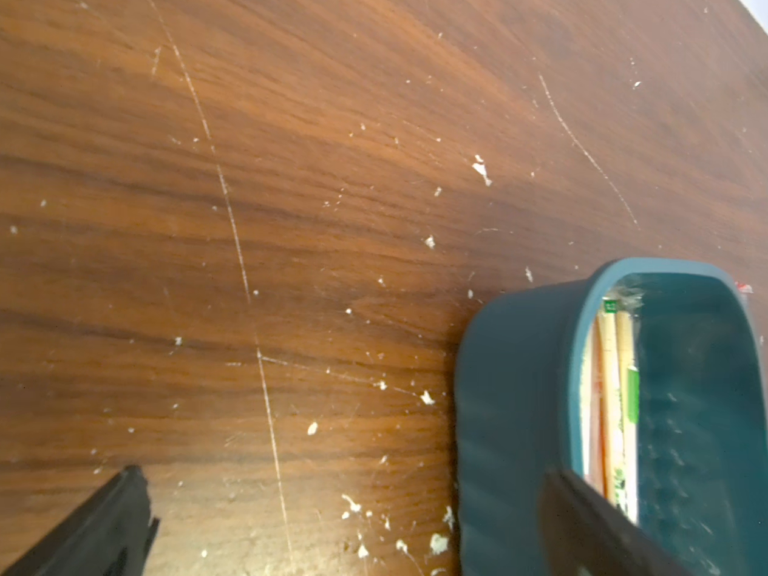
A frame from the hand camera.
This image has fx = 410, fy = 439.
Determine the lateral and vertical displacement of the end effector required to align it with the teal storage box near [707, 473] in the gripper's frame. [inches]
It's 7.8 in to the right and 4.6 in down in the gripper's frame.
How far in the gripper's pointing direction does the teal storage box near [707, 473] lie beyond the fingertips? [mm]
Roughly 81 mm.
